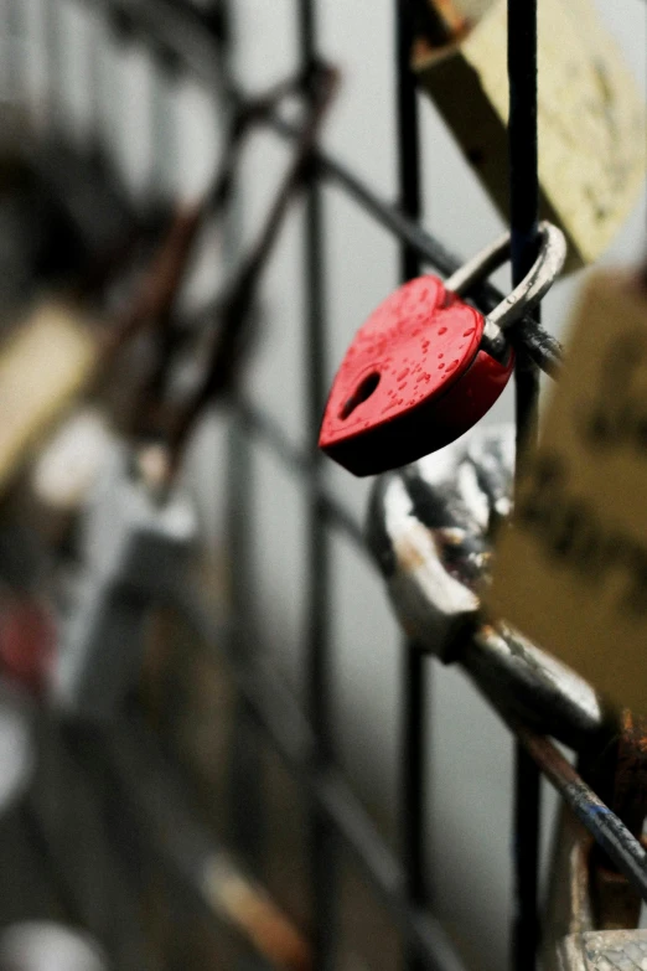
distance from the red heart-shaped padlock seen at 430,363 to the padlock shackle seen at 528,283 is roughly 2 cm
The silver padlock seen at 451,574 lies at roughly 26 cm from the camera.
